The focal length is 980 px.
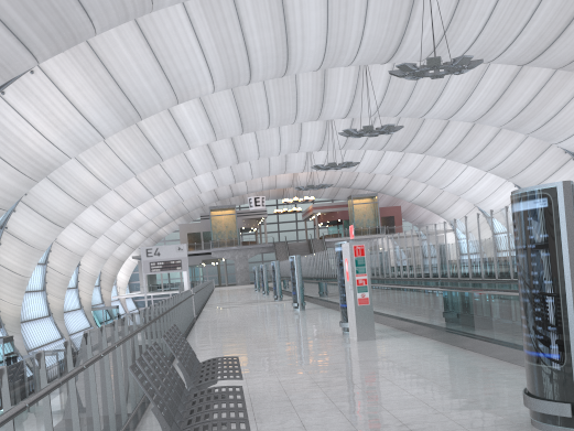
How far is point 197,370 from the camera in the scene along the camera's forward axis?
1029 cm

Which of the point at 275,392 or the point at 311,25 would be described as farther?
the point at 311,25

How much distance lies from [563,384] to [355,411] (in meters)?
2.59

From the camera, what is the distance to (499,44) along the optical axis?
4956cm

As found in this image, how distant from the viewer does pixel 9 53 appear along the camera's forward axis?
30290 millimetres

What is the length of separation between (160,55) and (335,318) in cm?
2222

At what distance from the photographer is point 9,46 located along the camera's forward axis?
2992 centimetres

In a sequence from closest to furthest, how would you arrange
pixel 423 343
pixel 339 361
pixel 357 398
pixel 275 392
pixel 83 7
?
pixel 357 398 < pixel 275 392 < pixel 339 361 < pixel 423 343 < pixel 83 7

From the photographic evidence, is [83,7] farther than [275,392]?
Yes

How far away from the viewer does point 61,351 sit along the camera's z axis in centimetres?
628

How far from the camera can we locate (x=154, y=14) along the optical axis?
42669mm

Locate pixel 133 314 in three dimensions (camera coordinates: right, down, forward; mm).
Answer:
(-1782, 1155, 11310)

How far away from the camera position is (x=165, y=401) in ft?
21.0

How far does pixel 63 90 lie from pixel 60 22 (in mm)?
14403

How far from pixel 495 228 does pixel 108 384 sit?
11.4 meters

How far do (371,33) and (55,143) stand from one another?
1608cm

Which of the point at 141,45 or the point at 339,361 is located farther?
the point at 141,45

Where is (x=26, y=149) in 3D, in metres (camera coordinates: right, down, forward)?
(-12.23, -3.09, 46.12)

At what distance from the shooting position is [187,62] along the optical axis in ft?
151

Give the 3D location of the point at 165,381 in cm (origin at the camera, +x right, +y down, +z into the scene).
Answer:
(-88, 121, 707)

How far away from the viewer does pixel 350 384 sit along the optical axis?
451 inches

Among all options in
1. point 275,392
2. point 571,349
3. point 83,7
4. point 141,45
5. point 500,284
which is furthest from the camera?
point 141,45

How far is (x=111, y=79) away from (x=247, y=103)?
1971cm
